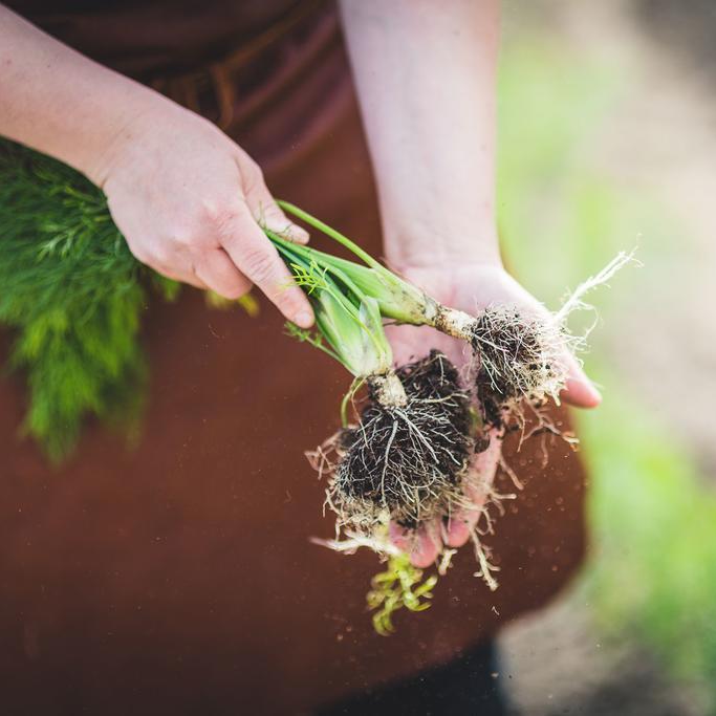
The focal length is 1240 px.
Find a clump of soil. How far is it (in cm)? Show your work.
Location: (406, 450)
Endpoints: (352, 525), (457, 374)
Size in pixels = sqrt((457 - 352)^2 + (525 - 374)^2) = 184 px
Physical size ≈ 10.3 cm
Depth = focal length * physical size / size in pixels = 1240 * 10.3 / 184 = 69.4 cm
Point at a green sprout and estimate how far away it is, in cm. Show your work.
Location: (398, 591)
Endpoints: (372, 626), (416, 569)
Size in pixels = sqrt((416 - 372)^2 + (626 - 569)^2) = 72 px
Physical size ≈ 4.2 cm
Depth = focal length * physical size / size in pixels = 1240 * 4.2 / 72 = 72.3 cm
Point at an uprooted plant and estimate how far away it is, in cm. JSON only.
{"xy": [100, 351], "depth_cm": 77.8}
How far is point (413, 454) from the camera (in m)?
0.69
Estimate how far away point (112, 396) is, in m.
0.78
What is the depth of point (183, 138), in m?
0.69
